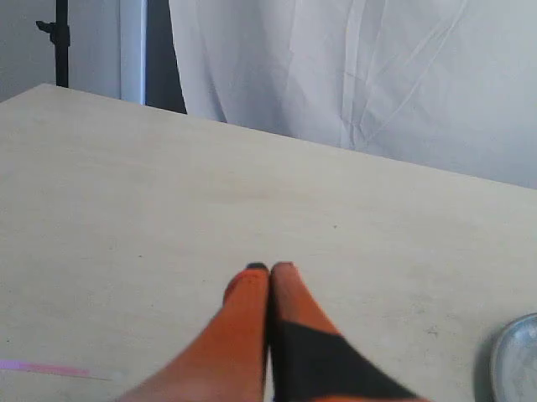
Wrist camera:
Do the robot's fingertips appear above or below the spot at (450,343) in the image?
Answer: The robot's fingertips appear above the spot at (450,343) in the image.
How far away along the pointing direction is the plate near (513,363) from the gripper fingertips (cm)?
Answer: That'd be 16.4 centimetres.
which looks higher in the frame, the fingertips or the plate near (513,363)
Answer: The fingertips are higher in the frame.
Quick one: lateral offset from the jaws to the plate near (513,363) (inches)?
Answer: Best guess: 7.8 inches right.
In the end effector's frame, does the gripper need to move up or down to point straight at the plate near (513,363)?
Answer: Move down.
